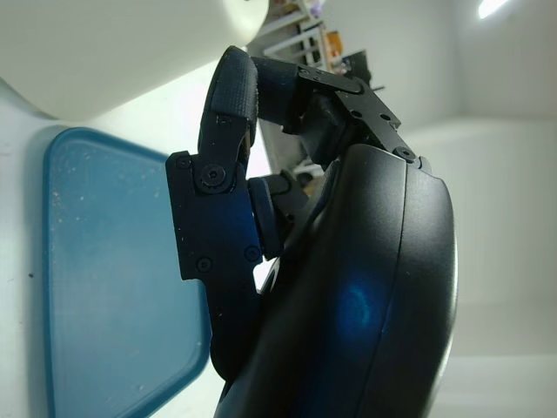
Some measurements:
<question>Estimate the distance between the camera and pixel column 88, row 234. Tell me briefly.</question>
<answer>Somewhere near 20.6cm.</answer>
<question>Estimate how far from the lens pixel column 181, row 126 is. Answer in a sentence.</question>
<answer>Its depth is about 32.8cm.</answer>
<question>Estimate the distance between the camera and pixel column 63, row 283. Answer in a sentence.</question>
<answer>Its depth is about 18.6cm.</answer>
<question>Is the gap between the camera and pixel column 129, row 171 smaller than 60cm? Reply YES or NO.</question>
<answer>YES</answer>
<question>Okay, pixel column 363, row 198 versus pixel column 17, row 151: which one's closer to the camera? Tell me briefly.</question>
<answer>pixel column 363, row 198</answer>
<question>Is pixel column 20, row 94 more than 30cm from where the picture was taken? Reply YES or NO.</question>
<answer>NO</answer>
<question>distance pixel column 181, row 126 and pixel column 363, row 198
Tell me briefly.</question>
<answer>About 31.3cm, straight-line.</answer>
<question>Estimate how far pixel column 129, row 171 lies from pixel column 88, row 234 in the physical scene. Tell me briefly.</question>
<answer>Best guess: 7.0cm.</answer>
